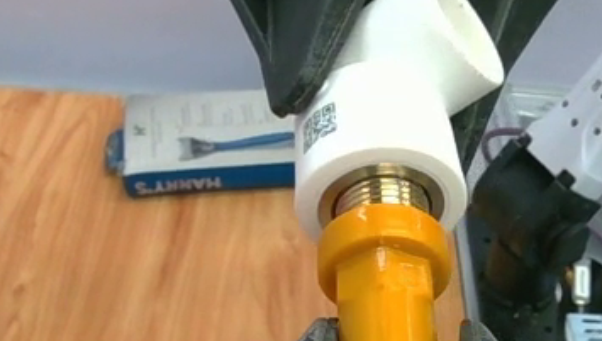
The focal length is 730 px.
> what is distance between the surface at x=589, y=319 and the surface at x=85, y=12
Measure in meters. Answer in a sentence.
That's roughly 0.598 m.
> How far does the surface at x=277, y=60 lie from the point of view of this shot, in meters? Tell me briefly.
Roughly 0.189 m from the viewpoint.
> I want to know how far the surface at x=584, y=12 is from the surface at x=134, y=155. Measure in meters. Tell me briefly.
Around 0.491 m.
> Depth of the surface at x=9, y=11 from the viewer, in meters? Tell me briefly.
Depth: 0.833 m.
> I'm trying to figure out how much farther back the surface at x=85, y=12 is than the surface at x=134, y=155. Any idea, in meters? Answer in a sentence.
The surface at x=85, y=12 is 0.128 m farther back.
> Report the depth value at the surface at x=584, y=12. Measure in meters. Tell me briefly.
Depth: 0.784 m.
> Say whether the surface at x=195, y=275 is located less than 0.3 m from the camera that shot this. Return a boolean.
false
